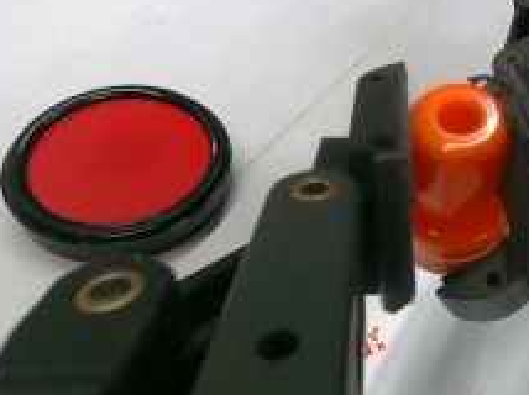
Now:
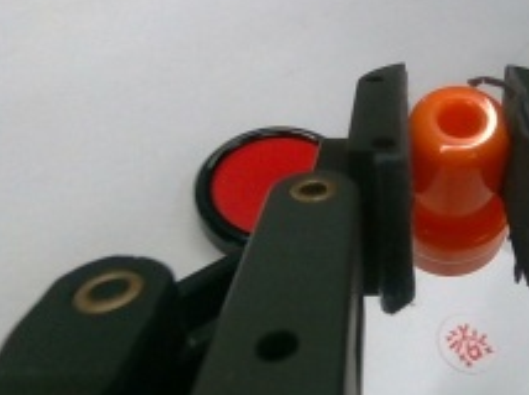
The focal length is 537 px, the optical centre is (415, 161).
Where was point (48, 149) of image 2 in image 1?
out of view
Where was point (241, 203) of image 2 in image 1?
[65, 187]
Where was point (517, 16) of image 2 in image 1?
out of view
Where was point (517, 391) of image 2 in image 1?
[414, 393]
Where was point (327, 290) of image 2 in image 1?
on the gripper
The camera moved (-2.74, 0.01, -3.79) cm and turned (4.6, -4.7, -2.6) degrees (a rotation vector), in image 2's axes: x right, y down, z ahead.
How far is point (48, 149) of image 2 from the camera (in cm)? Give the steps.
Match in image 1: out of view, so can't triangulate
Depth ≈ 22.8 cm
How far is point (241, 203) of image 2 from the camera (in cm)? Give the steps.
Match in image 1: (65, 187)
Lens distortion: small
Corrected for the turn = (65, 187) rotated by (-4.6, 4.7, 2.6) degrees = (121, 214)
Disparity in x = 121 − 241 = -120 px
Pixels from centre = 121 − 415 = -294 px
Depth = (focal length × move right − pixels from centre × move ahead) ÷ disparity = (537 × (-2.74) − (-294) × (-3.79)) ÷ (-120) = (-1471.38 − 1114.26) ÷ (-120) = -2585.64 ÷ (-120) = 21.5 cm
